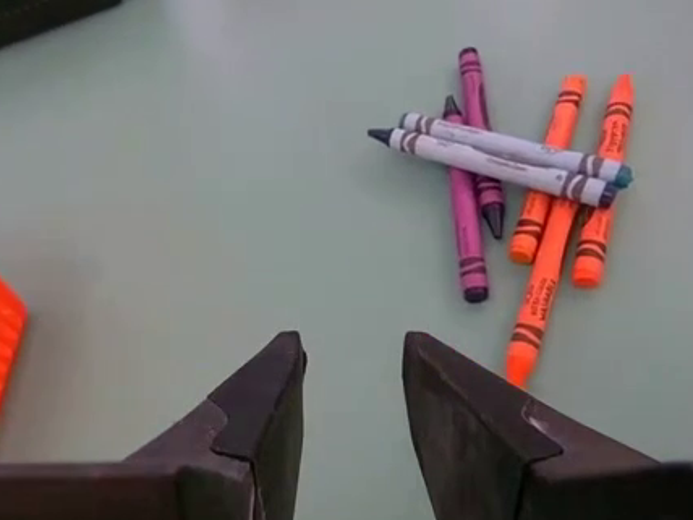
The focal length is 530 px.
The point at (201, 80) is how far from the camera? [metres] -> 0.279
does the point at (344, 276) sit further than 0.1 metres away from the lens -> Yes
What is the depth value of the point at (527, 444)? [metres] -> 0.063
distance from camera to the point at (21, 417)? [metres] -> 0.199
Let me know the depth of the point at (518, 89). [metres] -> 0.223
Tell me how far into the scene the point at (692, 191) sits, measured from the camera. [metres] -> 0.184
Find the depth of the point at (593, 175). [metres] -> 0.177
